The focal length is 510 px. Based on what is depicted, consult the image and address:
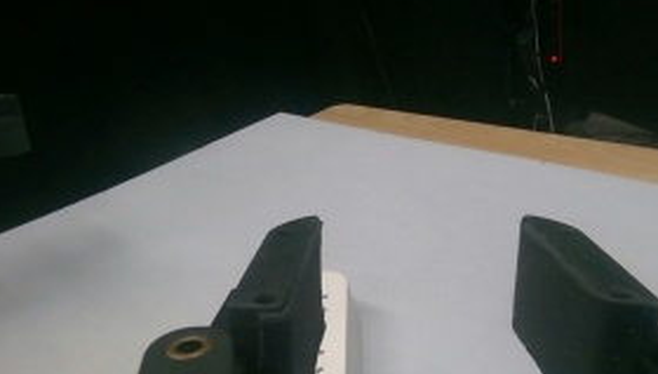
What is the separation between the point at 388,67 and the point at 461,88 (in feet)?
1.025

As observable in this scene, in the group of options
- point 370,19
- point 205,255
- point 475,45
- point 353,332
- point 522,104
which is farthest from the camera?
point 522,104

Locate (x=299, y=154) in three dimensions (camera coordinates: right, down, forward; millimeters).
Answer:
(-31, -36, 580)

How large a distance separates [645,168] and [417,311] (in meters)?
0.253

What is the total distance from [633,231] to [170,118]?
849mm

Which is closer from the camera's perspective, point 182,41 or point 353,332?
point 353,332

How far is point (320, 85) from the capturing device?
4.468 feet

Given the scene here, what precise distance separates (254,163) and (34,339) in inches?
11.27

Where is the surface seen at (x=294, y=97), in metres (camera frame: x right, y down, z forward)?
(-0.079, -0.216, 1.279)

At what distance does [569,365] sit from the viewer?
7.5 cm

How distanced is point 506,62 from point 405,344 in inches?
68.00

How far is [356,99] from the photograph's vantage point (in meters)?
1.529

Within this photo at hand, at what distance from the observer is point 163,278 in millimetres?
399

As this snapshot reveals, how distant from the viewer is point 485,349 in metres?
0.259

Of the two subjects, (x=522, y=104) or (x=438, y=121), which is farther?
(x=522, y=104)

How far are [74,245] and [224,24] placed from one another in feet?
2.347

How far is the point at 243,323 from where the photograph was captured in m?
0.069

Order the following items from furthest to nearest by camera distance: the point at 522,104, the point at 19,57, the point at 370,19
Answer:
the point at 522,104 > the point at 370,19 > the point at 19,57

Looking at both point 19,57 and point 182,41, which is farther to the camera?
point 182,41

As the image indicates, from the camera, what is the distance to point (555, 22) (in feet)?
6.453

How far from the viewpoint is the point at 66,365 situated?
0.327m

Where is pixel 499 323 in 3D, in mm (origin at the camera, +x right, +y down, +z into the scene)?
(95, 76, 274)

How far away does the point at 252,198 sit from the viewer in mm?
497
